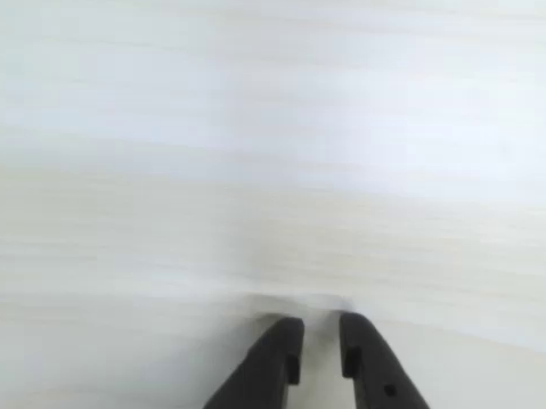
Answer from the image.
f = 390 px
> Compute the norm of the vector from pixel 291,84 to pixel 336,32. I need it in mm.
21 mm.
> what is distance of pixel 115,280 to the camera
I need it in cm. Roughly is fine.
12 cm.
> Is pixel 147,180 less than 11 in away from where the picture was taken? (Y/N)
Y.
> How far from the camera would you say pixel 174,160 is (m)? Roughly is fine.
0.12 m.
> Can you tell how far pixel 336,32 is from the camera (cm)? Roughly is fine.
12 cm.
